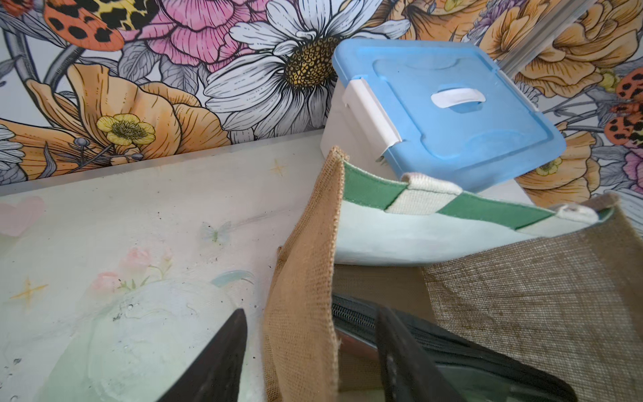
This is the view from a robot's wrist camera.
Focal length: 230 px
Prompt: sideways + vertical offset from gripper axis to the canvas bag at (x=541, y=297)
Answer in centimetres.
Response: Move 24 centimetres to the right and 11 centimetres down.

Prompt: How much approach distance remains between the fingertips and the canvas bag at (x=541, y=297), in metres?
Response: 0.10 metres or so.

